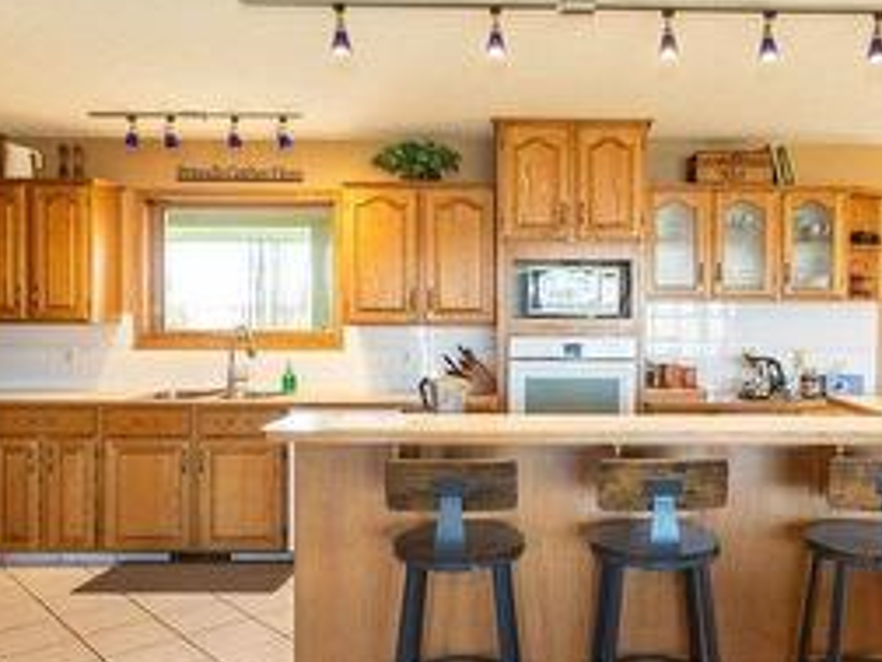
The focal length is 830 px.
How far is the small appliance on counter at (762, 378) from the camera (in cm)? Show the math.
Edges: (740, 384), (791, 384)
Physical size ≈ 30.4 cm
Size in pixels = 791 - 740 = 51 px
Distance = focal length · physical size / size in pixels = 830 · 30.4 / 51 = 494.7 cm
